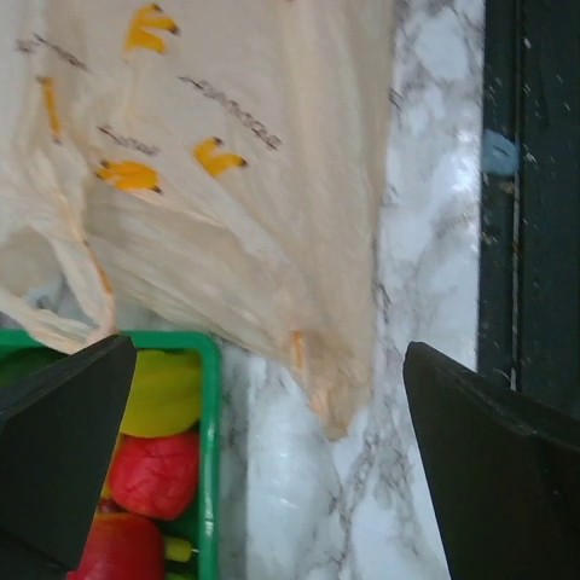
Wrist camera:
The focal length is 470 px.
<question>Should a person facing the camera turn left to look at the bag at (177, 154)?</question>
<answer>no</answer>
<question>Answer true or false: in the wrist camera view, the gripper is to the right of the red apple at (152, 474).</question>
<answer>true</answer>
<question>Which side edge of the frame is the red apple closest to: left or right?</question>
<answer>left</answer>
